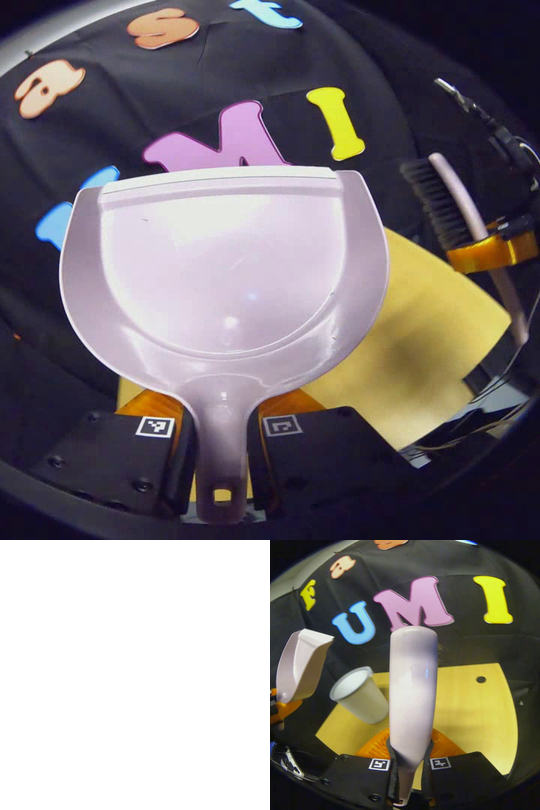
Q: How far would I have to move to get from the dustpan seen at (224, 270) to the surface at (241, 342) in a straight line?
A: 0.076 meters
B: 0.033 meters
C: 0.050 meters
A: C
Q: Please estimate how far the surface at (390, 371) lies from the surface at (394, 402).
A: 0.027 meters
B: 0.057 meters
C: 0.119 meters
A: B
Q: Could you figure out which of the surface at (129, 370) and the dustpan seen at (224, 270) is farther away?
A: the dustpan seen at (224, 270)
B: the surface at (129, 370)
A: A
Q: Which is closer: the surface at (359, 252), the surface at (394, 402)?
A: the surface at (359, 252)
B: the surface at (394, 402)
A: A
Q: Compute the depth of the surface at (228, 315) in camera coordinates.
A: 0.217 meters
B: 0.138 meters
A: B
